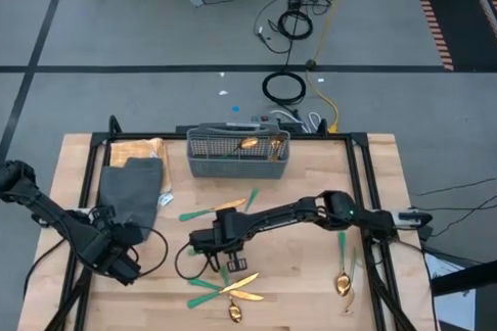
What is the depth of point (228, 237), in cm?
75.2
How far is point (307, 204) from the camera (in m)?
0.707
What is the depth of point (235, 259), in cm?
91.5
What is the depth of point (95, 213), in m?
0.824
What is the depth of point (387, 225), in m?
0.885
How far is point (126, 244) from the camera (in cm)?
80.5
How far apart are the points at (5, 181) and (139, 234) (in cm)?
31.2
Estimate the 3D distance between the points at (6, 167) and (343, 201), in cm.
73.5
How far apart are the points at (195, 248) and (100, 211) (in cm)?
25.8
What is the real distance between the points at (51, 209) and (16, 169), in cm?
13.4
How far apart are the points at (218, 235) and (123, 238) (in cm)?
23.5
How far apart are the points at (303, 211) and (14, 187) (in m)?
0.594
